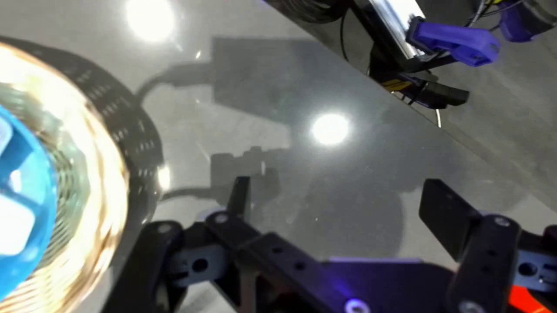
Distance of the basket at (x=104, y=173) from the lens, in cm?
16.2 centimeters.
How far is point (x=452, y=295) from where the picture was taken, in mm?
73 millimeters.
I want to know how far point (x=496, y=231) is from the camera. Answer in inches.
4.3 inches.
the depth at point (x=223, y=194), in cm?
22.8 centimeters.
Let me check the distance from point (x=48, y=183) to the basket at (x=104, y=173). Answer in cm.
2.4 centimeters.
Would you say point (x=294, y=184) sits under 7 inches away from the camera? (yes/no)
No.
